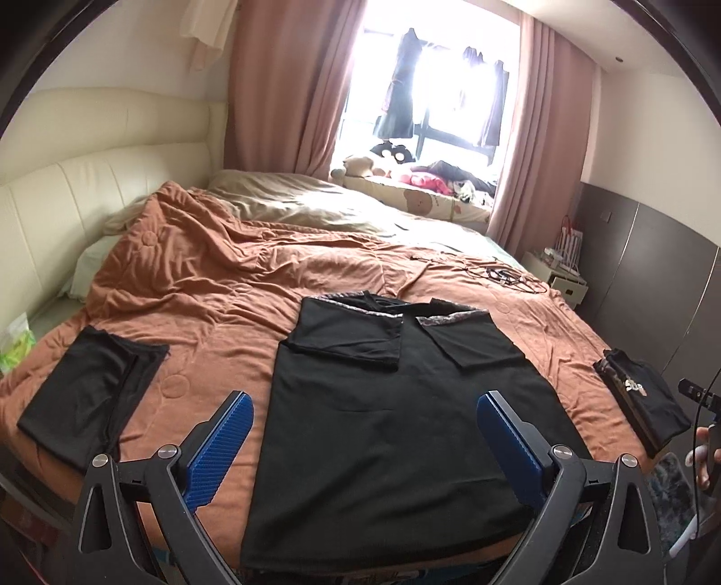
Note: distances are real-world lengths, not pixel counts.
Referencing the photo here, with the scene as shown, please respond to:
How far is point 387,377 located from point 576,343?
688 mm

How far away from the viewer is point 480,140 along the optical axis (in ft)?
5.90

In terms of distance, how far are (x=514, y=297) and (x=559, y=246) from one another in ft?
4.29

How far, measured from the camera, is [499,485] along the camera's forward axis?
0.31 metres

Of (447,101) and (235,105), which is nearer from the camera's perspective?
(235,105)

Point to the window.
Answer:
[446,113]

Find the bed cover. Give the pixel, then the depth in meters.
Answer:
(253, 279), 0.716 meters

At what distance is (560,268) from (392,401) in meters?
1.74

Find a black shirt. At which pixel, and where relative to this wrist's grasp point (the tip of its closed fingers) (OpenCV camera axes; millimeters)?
[397, 419], offset (53, 127, 271)

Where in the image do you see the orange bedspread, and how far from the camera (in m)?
[216,288], 0.638 m

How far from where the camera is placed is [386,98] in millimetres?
1562

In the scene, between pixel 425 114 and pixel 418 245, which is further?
pixel 425 114

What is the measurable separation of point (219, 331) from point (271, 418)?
248mm

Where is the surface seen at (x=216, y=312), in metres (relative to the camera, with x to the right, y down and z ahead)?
(-0.320, -0.002, 0.550)

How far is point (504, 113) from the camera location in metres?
1.57

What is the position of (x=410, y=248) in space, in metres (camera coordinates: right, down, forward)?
(0.190, -0.257, 1.070)

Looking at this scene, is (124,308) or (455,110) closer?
(124,308)

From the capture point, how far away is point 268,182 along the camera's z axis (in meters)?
1.27

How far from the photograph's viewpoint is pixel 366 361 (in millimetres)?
510

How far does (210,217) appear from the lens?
746mm

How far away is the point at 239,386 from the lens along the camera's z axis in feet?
1.33
